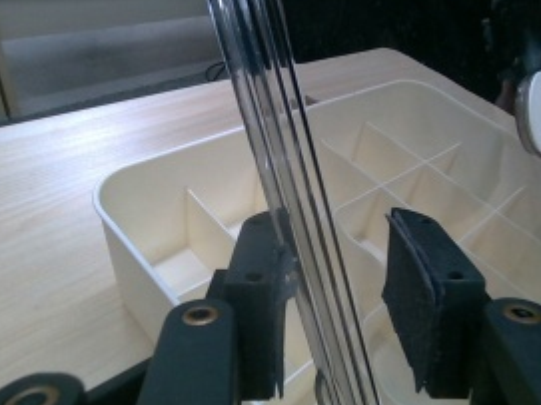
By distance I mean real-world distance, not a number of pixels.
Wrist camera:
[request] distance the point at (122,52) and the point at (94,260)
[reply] 175.7 cm.
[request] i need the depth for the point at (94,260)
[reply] 27.2 cm.
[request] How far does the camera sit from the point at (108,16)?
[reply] 142.3 cm.
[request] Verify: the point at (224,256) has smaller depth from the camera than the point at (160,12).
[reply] Yes.
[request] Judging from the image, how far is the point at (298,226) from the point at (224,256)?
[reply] 17.7 cm.
